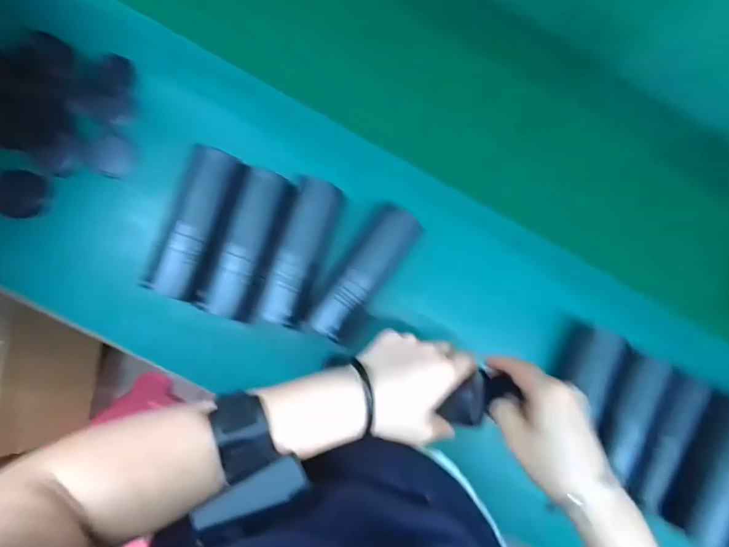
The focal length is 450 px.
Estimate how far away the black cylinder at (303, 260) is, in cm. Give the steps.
Edges: (325, 180), (272, 323)
True size ≈ 16.8 cm
Size in pixels = √((325 - 272)² + (323 - 180)²) = 153 px
Distance from the camera = focal length × true size / size in pixels = 450 × 16.8 / 153 = 49.4 cm
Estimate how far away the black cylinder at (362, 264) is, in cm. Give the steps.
Edges: (407, 211), (319, 334)
True size ≈ 17.3 cm
Size in pixels = √((407 - 319)² + (334 - 211)²) = 151 px
Distance from the camera = focal length × true size / size in pixels = 450 × 17.3 / 151 = 51.6 cm
